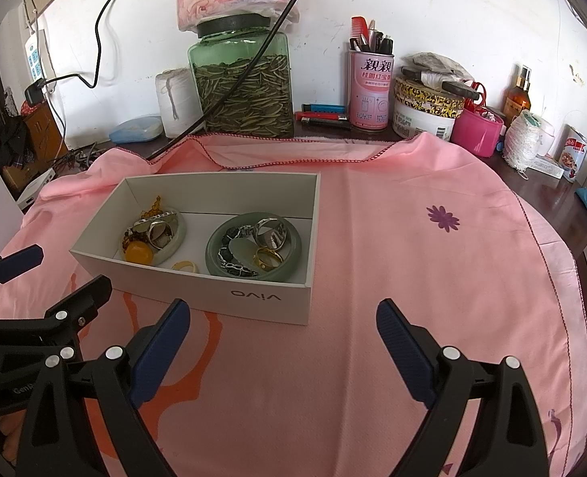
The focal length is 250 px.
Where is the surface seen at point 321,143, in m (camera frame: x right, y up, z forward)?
(0.032, 0.108, 0.266)

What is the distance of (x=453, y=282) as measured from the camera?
156 mm

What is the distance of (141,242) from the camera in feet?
0.566

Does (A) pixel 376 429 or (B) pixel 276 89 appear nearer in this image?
(A) pixel 376 429

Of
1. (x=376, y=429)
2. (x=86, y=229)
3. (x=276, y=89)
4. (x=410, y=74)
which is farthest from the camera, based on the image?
(x=410, y=74)

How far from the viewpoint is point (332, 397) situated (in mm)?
114

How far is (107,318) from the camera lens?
14.6cm

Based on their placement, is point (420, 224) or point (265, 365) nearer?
point (265, 365)

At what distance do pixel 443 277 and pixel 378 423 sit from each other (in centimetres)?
11.4

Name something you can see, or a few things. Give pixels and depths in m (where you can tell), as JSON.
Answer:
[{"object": "pale bangle", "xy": [178, 236]}, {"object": "pink pen can", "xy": [369, 89], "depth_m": 0.278}, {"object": "pink cloth", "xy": [425, 278], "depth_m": 0.161}, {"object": "amber stone", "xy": [139, 252], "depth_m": 0.166}, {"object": "small yellow ring", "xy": [185, 267]}, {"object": "gold ring", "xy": [269, 257]}]

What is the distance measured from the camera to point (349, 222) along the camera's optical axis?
20.0 centimetres

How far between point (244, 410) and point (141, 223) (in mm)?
157

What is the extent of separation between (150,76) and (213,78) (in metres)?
0.235

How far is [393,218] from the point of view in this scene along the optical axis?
0.201 meters

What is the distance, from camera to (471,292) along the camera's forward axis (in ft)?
0.487

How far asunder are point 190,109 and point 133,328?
1.091 feet

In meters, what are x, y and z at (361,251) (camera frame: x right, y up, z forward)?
(0.051, -0.010, 0.180)

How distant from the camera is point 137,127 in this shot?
1.201 feet
